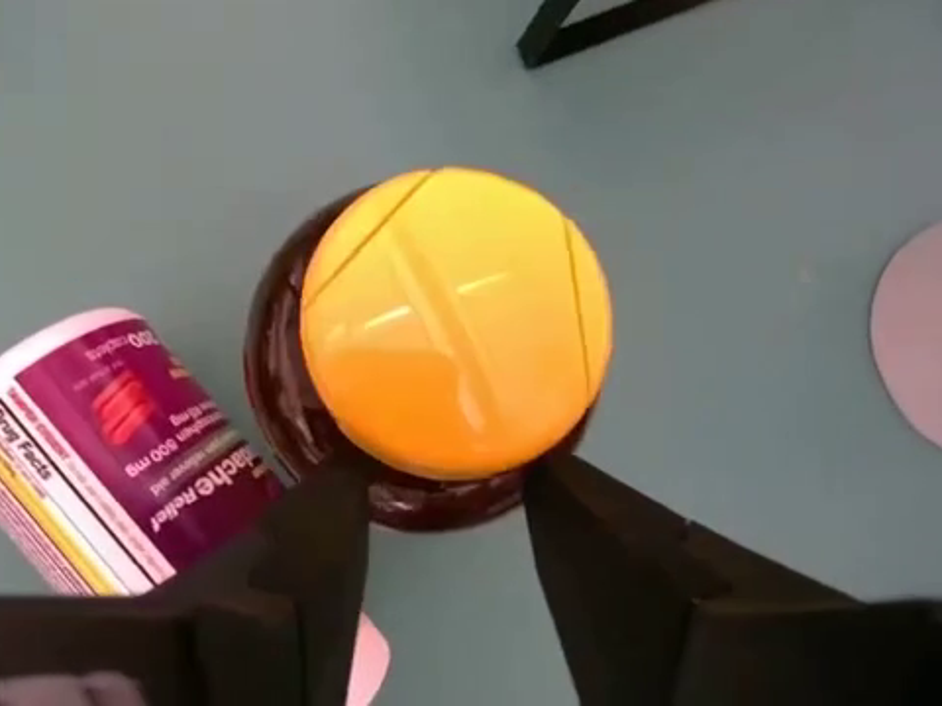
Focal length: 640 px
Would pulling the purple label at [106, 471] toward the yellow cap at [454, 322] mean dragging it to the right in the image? Yes.
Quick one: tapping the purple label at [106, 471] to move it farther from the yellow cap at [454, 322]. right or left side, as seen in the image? Right.
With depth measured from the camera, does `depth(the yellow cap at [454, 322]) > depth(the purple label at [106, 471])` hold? No.
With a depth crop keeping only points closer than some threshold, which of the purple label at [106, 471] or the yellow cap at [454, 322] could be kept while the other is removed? The yellow cap.
